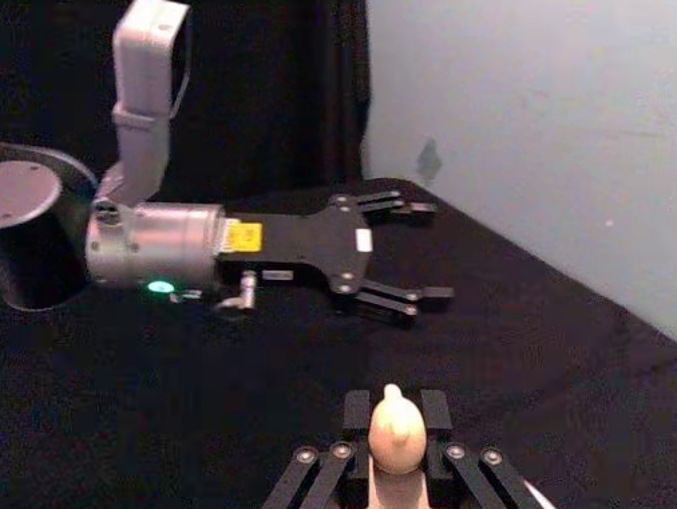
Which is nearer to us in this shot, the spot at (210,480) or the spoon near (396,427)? spoon near (396,427)
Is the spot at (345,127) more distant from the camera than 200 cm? No
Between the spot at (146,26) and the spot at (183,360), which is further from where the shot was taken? spot at (183,360)
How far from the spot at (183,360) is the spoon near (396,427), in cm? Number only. 34.5
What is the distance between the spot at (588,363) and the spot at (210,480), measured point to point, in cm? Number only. 30.6
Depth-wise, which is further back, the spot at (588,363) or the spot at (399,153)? spot at (399,153)
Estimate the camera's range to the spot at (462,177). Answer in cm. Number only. 71.9
